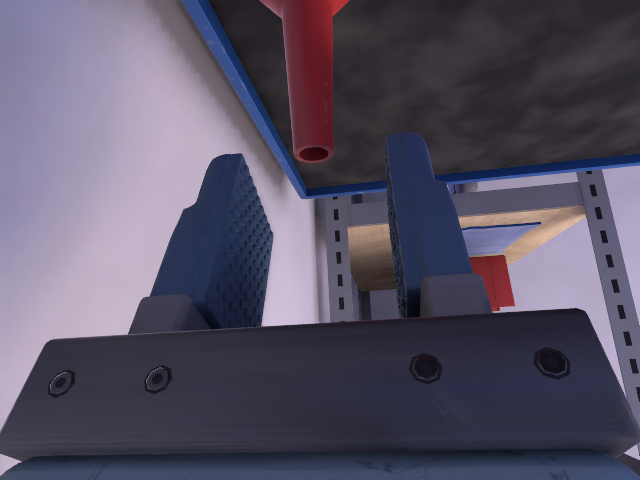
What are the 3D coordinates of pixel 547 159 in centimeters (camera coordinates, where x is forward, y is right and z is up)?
(43.4, 24.3, 8.6)

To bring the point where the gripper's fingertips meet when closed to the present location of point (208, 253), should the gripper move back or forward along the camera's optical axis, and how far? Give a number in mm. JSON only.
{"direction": "back", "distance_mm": 36}

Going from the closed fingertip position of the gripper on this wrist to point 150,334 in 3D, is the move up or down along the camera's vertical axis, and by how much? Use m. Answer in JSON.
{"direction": "down", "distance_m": 0.033}

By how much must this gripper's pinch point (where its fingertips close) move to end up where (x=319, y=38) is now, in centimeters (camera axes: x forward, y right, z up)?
(-0.5, -0.1, 4.7)

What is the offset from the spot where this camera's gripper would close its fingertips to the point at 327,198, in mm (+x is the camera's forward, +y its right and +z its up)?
(580, 12, 57)

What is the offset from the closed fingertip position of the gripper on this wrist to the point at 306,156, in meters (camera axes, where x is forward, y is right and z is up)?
(-0.003, -0.005, 0.011)

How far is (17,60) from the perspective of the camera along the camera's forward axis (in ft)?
0.42

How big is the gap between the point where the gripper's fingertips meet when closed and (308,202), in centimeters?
53.9

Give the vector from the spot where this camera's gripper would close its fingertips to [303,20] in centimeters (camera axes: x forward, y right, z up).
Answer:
(-0.5, -0.6, 5.2)

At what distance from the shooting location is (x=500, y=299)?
37.75 inches

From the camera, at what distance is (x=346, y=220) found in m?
0.69

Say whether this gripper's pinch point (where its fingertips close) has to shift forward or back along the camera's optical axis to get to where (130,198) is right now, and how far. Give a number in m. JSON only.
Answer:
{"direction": "forward", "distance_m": 0.052}

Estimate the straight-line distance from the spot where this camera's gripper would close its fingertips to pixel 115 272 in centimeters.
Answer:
9.7

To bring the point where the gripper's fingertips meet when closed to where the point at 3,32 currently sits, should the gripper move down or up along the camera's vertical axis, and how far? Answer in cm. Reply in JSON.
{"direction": "up", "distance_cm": 4.8}

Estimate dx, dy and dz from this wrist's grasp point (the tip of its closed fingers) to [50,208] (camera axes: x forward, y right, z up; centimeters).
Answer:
(0.6, -9.2, -0.5)

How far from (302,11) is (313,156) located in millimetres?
45

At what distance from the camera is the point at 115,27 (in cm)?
18.2

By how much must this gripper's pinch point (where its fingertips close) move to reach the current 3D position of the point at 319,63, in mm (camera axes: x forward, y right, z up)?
(-7, -1, 38)
